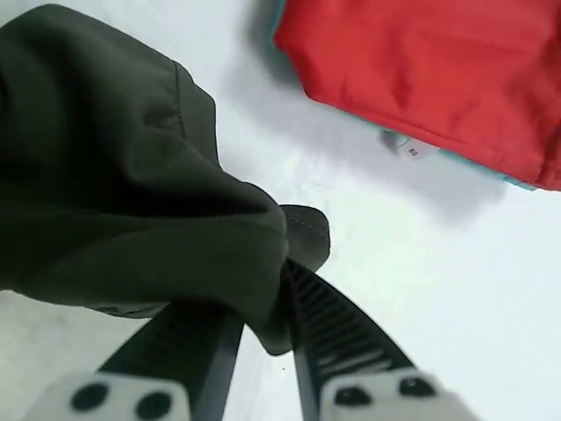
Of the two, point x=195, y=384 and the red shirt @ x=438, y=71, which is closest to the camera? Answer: point x=195, y=384
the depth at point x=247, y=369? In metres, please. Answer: approximately 0.20m
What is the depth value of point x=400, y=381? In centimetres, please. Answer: approximately 8cm
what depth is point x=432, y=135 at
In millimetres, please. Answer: approximately 191mm
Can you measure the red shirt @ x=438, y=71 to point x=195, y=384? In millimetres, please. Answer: approximately 173mm
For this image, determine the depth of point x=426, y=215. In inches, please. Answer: approximately 9in
